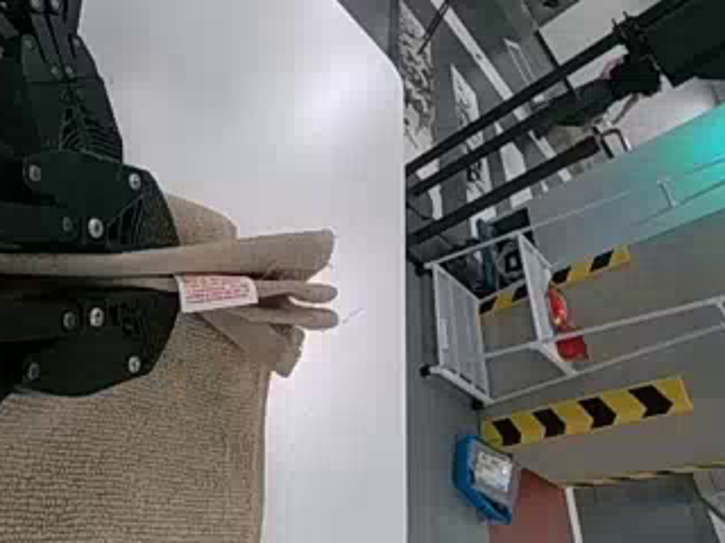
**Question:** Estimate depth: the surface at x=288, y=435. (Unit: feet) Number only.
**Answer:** 1.0

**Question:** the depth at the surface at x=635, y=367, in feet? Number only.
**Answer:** 6.1

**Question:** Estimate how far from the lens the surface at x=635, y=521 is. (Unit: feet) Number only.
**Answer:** 11.0

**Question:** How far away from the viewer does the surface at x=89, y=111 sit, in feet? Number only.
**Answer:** 0.8

